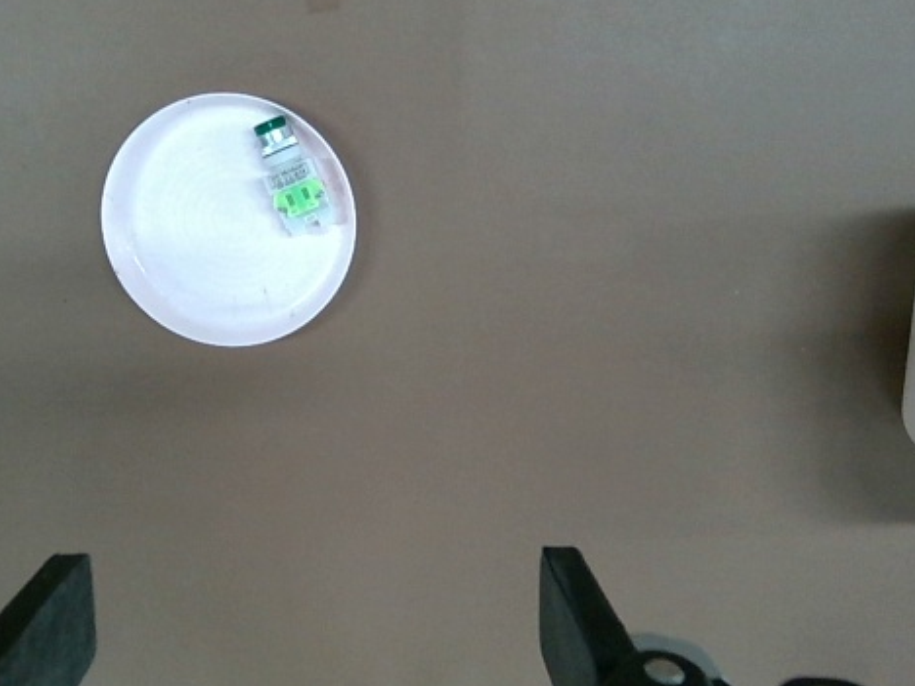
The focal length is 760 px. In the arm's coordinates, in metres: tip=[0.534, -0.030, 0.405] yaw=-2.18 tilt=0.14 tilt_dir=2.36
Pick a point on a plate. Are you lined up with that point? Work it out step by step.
Plate: pixel (204, 257)
Going straight down, the gripper lands at: (367, 241)
Offset right in the picture ≈ -0.122 m
Offset up in the picture ≈ -0.008 m
Picture right, in the arm's axes = (cos(yaw), sin(yaw)) = (cos(-2.18), sin(-2.18)) = (-0.572, -0.820)
Picture up, in the arm's axes = (-sin(yaw), cos(yaw)) = (0.820, -0.572)
Move = offset right × picture right + offset up × picture up = -0.122 × (-0.572, -0.820) + (-0.008) × (0.820, -0.572) = (0.063, 0.105) m
Target = tip + move = (0.534, -0.030) + (0.063, 0.105) = (0.597, 0.075) m
Distance to move = √(0.063² + 0.105²) = 0.122 m
Lined up (within 0.02 m)? 0.122 ≥ 0.02, so no
